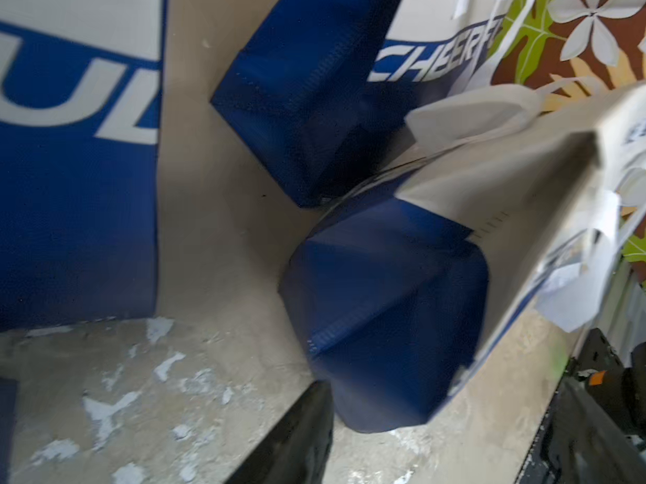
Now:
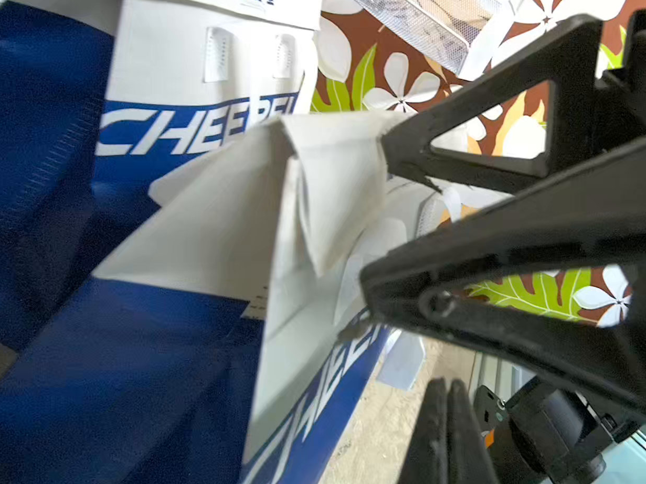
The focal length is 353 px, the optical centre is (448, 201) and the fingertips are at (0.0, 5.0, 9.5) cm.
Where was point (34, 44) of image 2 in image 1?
out of view
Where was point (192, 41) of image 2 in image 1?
out of view
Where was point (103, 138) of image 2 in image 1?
[375, 68]
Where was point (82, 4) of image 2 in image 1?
out of view
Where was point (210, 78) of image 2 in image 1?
[456, 15]
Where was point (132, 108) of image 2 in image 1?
[400, 45]
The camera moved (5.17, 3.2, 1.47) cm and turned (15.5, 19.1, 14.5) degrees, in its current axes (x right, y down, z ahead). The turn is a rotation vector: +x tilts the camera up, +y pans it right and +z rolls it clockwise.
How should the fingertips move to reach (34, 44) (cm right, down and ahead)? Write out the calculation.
Same point in image 1: out of view, so can't triangulate
Estimated depth ≈ 17.2 cm
Right of the camera ≈ -20.2 cm
Down from the camera ≈ -7.2 cm
From the fingertips = (right, down, depth) − fingertips = (-20.2, -7.2, 17.2) − (0.0, 5.0, 9.5) = (-20.2, -12.2, 7.7) cm
Between the fingers? no
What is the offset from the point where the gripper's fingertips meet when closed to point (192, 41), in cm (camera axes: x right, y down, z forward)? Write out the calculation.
Same point in image 1: out of view, so can't triangulate
Estimated depth ≈ 18.6 cm
Right of the camera ≈ -13.5 cm
Down from the camera ≈ -7.9 cm
From the fingertips = (right, down, depth) − fingertips = (-13.5, -7.9, 18.6) − (0.0, 5.0, 9.5) = (-13.5, -12.9, 9.1) cm
Between the fingers? no
